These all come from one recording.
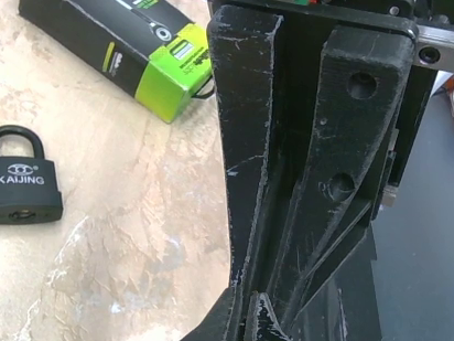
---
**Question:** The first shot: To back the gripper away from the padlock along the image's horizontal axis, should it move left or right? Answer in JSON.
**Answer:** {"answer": "right"}

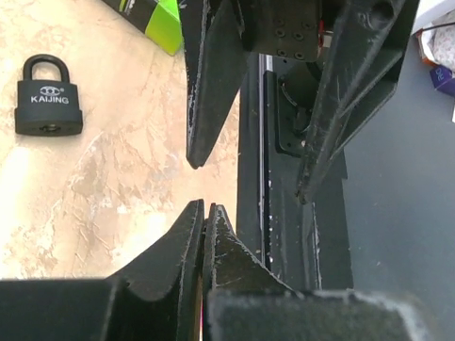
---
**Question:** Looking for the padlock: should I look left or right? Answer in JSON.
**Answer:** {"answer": "left"}

